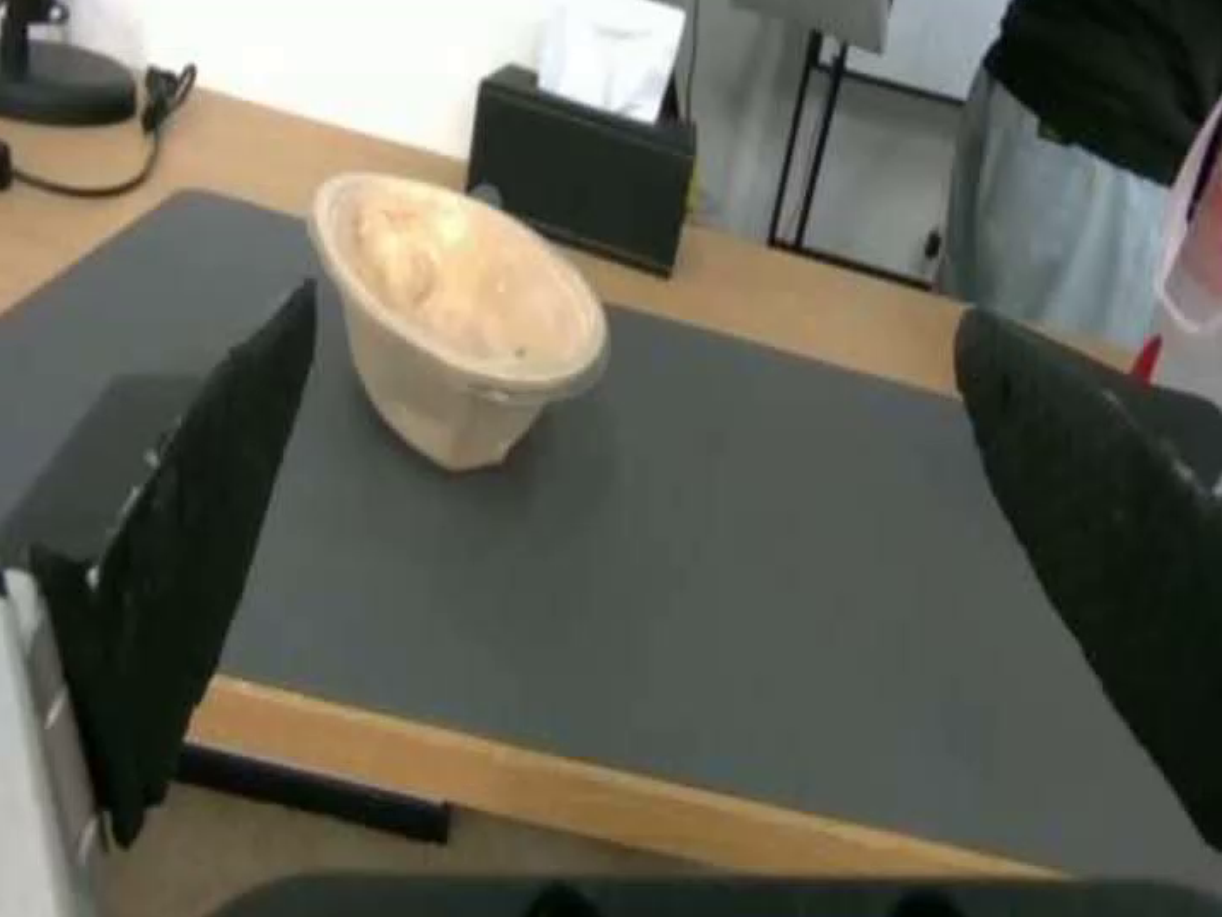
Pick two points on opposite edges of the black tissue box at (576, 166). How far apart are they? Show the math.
Physical span ≈ 19.6 cm
Endpoints: (475, 132), (687, 204)
Apparent span = √((687 - 475)² + (204 - 132)²) = 224 px
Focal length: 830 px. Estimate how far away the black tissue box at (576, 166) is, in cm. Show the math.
Depth = focal length × physical span / apparent span = 830 × 19.6 / 224 = 72.6 cm
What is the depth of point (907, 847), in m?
0.323
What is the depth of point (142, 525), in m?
0.084
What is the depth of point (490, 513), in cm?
41.5
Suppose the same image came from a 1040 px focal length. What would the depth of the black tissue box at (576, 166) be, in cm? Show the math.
Depth = focal length × physical span / apparent span = 1040 × 19.6 / 224 = 91.0 cm
